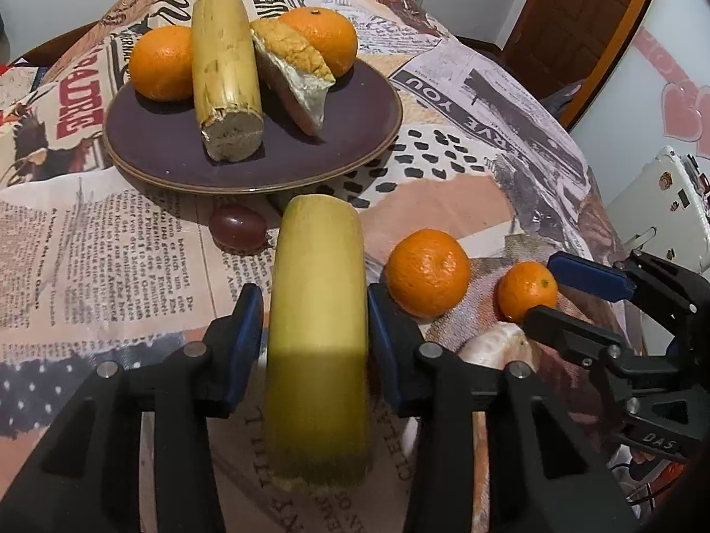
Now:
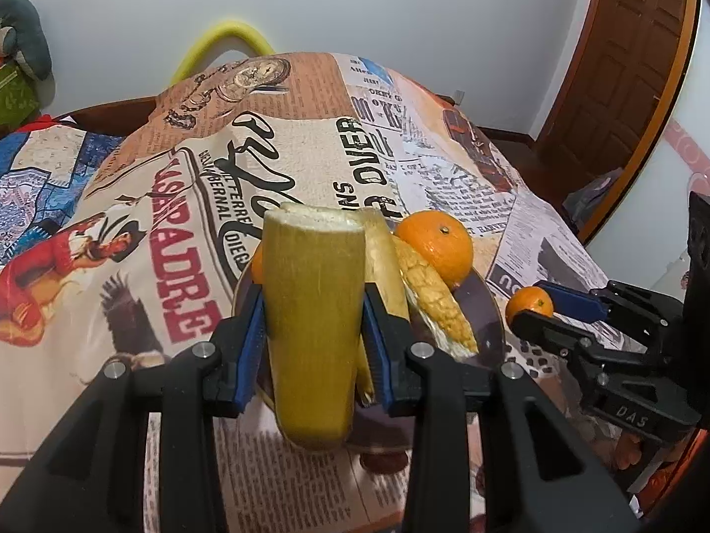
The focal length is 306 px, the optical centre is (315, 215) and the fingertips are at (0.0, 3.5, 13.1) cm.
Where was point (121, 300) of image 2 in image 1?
[29, 125]
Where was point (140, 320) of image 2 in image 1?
[39, 134]
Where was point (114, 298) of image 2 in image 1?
[24, 125]
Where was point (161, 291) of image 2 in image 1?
[62, 112]
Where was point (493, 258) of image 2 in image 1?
[400, 66]
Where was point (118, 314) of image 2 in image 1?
[24, 135]
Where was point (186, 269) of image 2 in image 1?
[86, 96]
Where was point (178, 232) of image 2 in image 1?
[85, 71]
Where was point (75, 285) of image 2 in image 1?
[0, 134]
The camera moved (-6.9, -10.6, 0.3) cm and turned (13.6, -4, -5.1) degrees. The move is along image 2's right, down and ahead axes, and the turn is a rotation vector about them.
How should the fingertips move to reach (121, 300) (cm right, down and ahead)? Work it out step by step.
Match in image 1: (29, 125)
Lens distortion: too large to triangulate
Estimated depth ≈ 17.3 cm
Right of the camera ≈ -13.2 cm
Down from the camera ≈ 5.8 cm
From the fingertips = (right, down, depth) - fingertips = (-13.2, 5.8, 17.3) - (0.0, 3.5, 13.1) = (-13.2, 2.3, 4.2) cm
Is that point where the fingertips would close? no
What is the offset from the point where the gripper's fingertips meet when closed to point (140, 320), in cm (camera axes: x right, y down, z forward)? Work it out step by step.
Match in image 1: (39, 134)
Lens distortion: too large to triangulate
Estimated depth ≈ 16.6 cm
Right of the camera ≈ -11.3 cm
Down from the camera ≈ 6.8 cm
From the fingertips = (right, down, depth) - fingertips = (-11.3, 6.8, 16.6) - (0.0, 3.5, 13.1) = (-11.3, 3.3, 3.5) cm
Is that point where the fingertips would close? no
